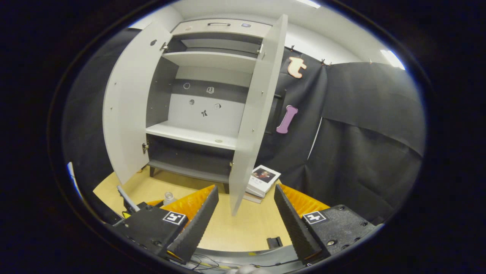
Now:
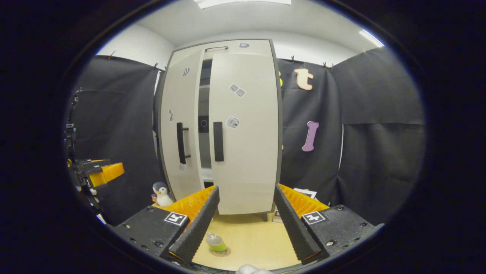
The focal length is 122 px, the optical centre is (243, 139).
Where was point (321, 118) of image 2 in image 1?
[301, 105]
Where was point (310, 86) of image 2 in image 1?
[300, 75]
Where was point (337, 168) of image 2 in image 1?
[306, 157]
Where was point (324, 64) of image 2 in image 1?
[322, 60]
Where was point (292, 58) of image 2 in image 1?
[292, 47]
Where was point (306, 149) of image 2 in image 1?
[280, 131]
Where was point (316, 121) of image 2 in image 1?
[295, 107]
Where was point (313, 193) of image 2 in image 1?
[278, 174]
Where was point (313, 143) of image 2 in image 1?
[287, 127]
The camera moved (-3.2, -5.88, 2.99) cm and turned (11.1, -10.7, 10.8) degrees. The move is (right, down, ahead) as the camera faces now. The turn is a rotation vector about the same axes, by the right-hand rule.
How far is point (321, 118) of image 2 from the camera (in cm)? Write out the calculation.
Match in image 1: (301, 105)
Lens distortion: too large to triangulate
Depth by eye ≈ 92.1 cm
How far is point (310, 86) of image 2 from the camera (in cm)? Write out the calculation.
Match in image 1: (300, 75)
Lens distortion: too large to triangulate
Depth by eye ≈ 89.8 cm
